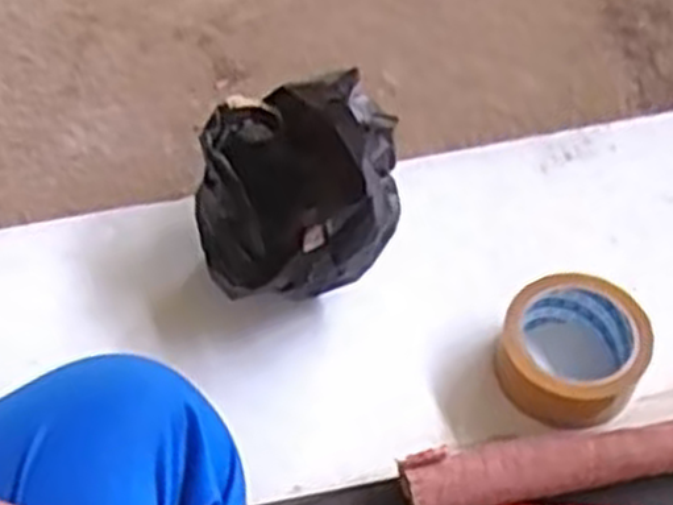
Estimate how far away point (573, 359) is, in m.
0.705
